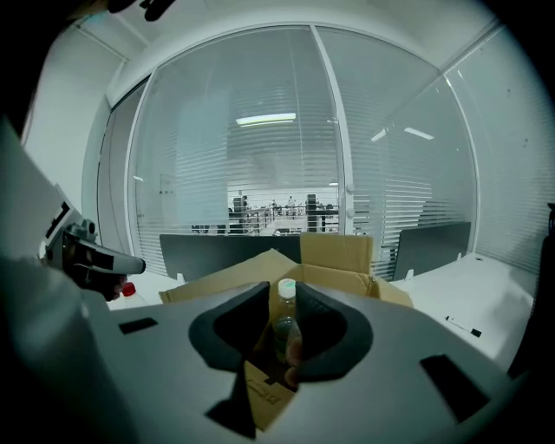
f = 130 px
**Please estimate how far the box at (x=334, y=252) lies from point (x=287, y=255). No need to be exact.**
Approx. 22 cm.

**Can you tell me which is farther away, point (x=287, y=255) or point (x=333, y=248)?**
Point (x=287, y=255).

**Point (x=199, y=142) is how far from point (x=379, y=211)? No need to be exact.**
Approx. 88 cm.

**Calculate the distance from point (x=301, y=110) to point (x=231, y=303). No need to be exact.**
Approx. 66 cm.

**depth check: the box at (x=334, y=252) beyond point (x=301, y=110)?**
No.

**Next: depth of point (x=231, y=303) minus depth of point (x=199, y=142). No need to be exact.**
Approx. -46 cm.

